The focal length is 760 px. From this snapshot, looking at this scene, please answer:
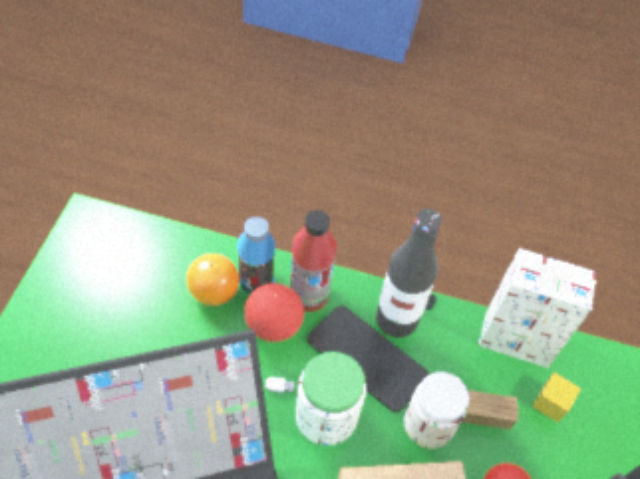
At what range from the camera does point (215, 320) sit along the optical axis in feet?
3.352

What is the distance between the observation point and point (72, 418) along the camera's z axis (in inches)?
31.79

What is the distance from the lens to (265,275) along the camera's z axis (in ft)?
3.326

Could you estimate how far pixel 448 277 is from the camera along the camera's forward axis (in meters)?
1.921

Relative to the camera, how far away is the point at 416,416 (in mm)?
891

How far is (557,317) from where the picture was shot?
916mm

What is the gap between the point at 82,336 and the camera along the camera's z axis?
996mm

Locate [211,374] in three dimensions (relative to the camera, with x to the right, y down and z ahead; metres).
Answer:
(-0.118, 0.149, 0.832)

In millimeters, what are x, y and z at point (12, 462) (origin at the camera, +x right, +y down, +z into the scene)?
(-324, 237, 808)

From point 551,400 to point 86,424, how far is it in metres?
0.559

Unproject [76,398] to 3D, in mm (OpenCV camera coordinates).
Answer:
(-254, 168, 800)

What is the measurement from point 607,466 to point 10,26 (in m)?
2.099

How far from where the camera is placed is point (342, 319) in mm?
1027

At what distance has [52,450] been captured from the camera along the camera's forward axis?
0.815 m
